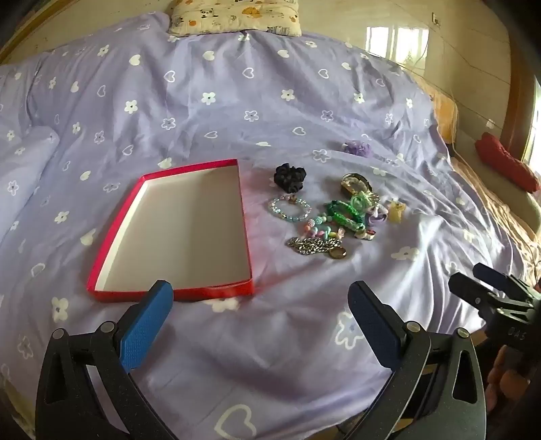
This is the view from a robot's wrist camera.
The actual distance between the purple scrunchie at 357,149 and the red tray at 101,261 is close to 22.8 in.
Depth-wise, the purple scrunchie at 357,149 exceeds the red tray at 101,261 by 9.5 in.
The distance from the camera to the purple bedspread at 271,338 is 6.1 in.
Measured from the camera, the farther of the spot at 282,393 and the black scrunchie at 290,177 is the black scrunchie at 290,177.
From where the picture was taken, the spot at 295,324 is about 6.7 in away.
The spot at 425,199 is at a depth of 14.0 in.
